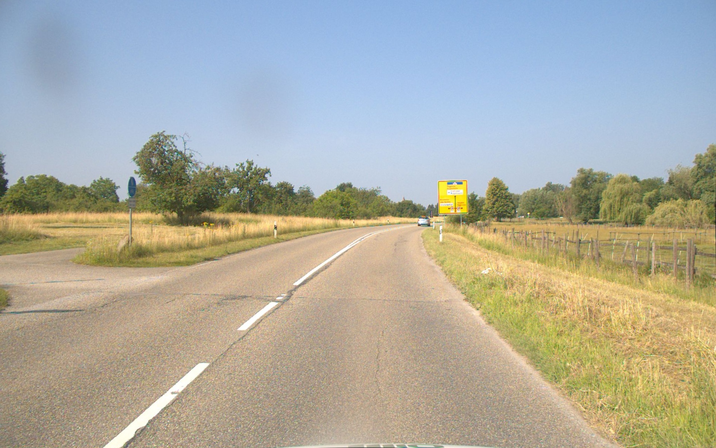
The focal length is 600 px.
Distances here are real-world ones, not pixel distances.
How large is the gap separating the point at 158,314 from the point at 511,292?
6.67 m

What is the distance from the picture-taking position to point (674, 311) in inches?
422

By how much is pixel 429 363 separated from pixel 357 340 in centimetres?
136

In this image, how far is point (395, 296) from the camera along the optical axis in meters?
12.4

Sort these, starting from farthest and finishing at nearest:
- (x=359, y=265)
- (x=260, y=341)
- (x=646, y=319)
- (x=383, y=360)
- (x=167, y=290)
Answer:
(x=359, y=265) > (x=167, y=290) > (x=646, y=319) > (x=260, y=341) > (x=383, y=360)

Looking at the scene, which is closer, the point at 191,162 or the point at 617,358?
the point at 617,358

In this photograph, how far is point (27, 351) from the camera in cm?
681

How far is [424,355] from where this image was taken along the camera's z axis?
23.0ft

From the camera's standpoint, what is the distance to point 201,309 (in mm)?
9916

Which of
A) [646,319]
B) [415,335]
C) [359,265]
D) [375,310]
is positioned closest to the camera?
[415,335]

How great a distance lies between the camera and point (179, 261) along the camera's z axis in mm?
18867

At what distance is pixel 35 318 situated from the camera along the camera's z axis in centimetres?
883

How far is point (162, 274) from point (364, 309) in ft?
24.1

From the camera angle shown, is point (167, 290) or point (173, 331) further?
point (167, 290)

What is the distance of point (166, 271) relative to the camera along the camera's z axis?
1624 centimetres

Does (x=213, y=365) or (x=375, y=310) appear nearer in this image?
(x=213, y=365)

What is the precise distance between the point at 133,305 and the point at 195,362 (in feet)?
14.5

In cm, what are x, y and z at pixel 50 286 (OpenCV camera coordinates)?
(-664, 133, 1278)

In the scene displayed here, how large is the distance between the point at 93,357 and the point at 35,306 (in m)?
4.45

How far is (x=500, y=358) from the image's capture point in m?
6.93

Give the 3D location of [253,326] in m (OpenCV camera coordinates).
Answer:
(-1.56, 1.42, 8.50)

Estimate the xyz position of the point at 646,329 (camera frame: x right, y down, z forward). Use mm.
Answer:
(3636, 1334, 7736)

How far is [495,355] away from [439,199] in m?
57.4
